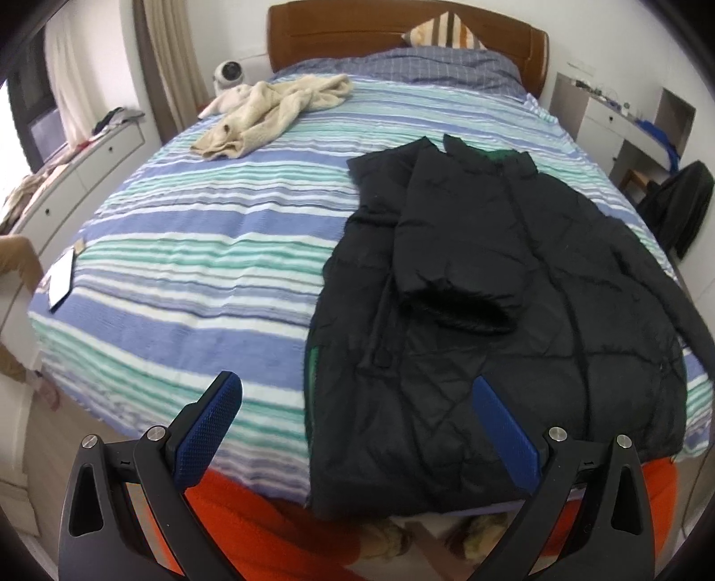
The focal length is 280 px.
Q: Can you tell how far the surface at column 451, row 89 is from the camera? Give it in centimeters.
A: 90.5
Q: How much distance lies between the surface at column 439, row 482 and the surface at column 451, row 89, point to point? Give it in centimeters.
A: 134.3
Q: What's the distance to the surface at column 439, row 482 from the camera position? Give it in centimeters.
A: 15.1
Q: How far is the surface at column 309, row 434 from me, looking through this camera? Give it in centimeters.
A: 18.5
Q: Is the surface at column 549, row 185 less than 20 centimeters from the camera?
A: No.
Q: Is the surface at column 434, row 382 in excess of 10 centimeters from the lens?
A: Yes.
